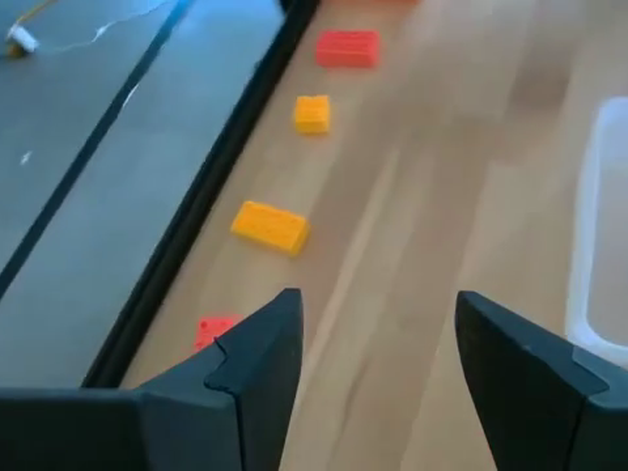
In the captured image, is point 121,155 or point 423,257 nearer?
point 423,257

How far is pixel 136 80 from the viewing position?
1826mm

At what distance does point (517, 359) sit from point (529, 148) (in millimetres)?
354

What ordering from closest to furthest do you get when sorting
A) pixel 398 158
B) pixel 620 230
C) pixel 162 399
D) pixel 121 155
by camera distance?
pixel 162 399 → pixel 620 230 → pixel 398 158 → pixel 121 155

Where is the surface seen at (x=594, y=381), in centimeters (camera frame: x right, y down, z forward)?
(4.1, 2.2, 5.9)

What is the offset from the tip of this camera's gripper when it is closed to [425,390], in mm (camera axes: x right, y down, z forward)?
(66, 95, 199)

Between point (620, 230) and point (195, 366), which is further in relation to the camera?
point (620, 230)

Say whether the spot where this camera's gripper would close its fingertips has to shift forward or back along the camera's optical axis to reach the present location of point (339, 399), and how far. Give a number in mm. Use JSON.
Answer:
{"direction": "forward", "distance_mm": 212}

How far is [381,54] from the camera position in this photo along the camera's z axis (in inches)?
18.38

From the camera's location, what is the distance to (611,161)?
13.60 inches

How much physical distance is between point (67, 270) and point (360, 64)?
1.360 m

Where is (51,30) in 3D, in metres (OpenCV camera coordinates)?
(-1.290, -1.010, 2.170)

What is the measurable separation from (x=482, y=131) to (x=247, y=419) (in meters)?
0.389

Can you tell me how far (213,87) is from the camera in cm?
170.4

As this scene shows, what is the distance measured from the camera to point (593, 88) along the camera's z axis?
383 mm

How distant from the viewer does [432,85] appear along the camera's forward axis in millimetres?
431

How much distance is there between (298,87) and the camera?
47.4 cm

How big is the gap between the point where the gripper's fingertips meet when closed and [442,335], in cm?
23.5

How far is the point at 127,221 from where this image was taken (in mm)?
1493

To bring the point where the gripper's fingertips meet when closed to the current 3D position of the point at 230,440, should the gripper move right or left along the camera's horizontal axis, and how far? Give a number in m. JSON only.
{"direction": "left", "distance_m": 0.029}

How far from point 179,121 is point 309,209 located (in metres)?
1.417

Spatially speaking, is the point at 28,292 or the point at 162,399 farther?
the point at 28,292

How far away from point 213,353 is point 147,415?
3.4 centimetres

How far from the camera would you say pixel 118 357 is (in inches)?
14.53

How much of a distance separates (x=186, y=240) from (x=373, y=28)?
31.9cm

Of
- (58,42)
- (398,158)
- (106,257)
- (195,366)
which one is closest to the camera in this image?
(195,366)

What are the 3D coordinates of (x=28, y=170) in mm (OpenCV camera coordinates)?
(-1119, -253, 1727)
